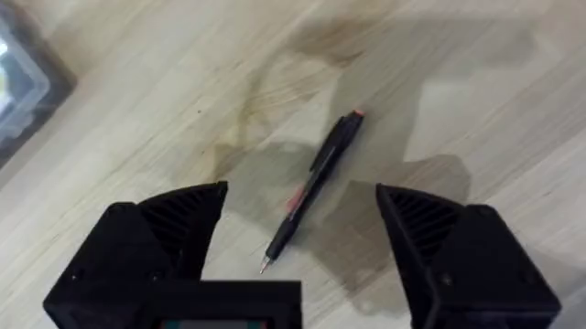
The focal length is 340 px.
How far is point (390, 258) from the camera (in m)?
0.25
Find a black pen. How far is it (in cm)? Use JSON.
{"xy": [341, 136], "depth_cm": 23.7}
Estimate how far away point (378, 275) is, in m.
0.25
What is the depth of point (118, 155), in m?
0.28
